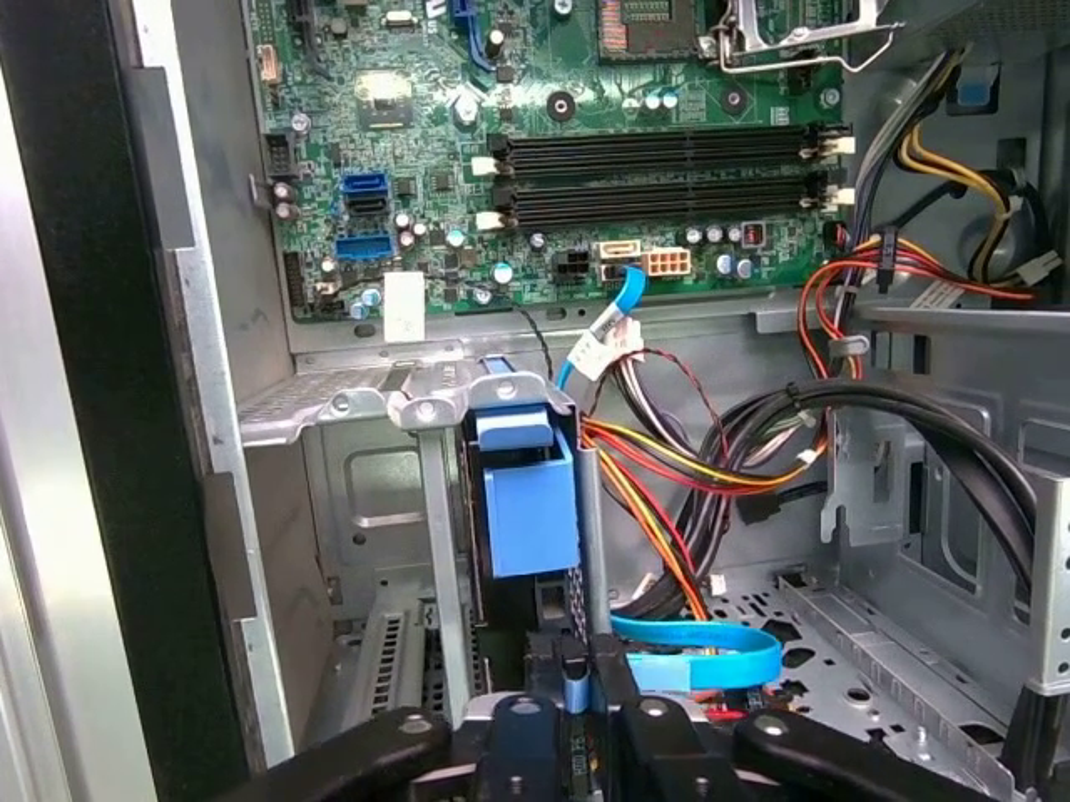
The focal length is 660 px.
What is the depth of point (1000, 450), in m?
0.21
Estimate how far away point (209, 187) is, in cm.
20.6
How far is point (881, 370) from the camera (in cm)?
27.7
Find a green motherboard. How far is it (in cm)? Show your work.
Location: (507, 149)
Edge pixels: (266, 161), (833, 161)
Apparent size = 833 − 266 = 567 px
Real size ≈ 23.9 cm
Distance = focal length × real size ÷ apparent size = 660 × 23.9 ÷ 567 = 27.8 cm
